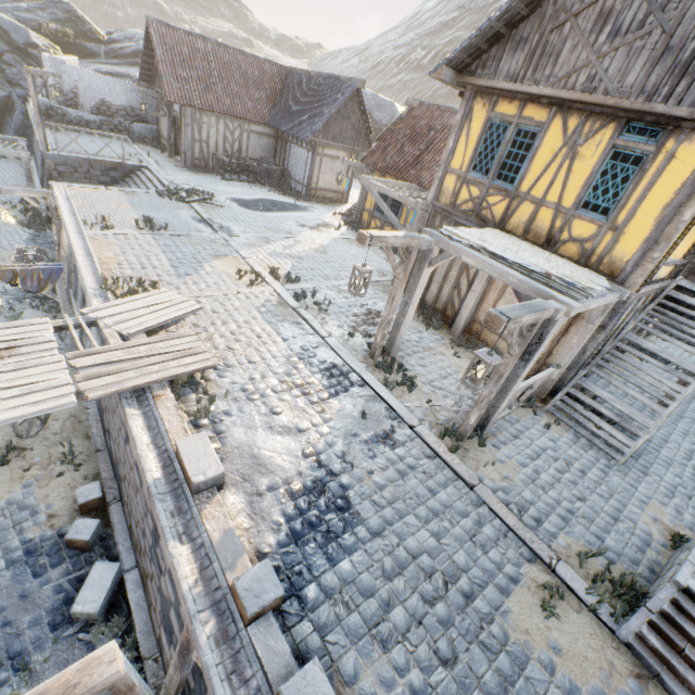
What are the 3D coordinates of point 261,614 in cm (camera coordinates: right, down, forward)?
(-87, 270, 352)

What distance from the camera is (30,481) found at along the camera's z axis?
7.31m

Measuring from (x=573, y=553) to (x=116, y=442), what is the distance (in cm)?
848

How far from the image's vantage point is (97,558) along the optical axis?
651cm

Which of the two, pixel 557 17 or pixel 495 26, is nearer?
pixel 557 17

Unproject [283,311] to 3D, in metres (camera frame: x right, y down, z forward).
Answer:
(-1.66, -0.95, 9.09)

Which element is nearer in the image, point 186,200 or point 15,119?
point 186,200

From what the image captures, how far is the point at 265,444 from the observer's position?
5527mm

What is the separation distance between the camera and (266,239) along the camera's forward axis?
43.1ft

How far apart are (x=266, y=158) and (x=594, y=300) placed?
20.6m

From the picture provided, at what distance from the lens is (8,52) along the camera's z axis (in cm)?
2320

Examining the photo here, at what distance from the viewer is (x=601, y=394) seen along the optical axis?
8102 mm

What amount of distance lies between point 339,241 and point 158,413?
11.5 metres

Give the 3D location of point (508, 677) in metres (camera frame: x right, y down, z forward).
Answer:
(1.77, 3.62, 3.82)

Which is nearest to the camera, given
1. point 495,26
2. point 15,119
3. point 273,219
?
point 495,26

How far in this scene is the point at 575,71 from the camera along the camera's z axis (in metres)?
7.04

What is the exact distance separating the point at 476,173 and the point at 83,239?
35.5ft

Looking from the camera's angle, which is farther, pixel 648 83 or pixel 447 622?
pixel 648 83

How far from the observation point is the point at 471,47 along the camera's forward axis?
8117mm

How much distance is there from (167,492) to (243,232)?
35.1ft

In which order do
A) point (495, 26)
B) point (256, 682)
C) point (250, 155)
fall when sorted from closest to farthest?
point (256, 682), point (495, 26), point (250, 155)

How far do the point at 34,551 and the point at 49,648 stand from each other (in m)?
1.74

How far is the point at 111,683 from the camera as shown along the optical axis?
10.7ft
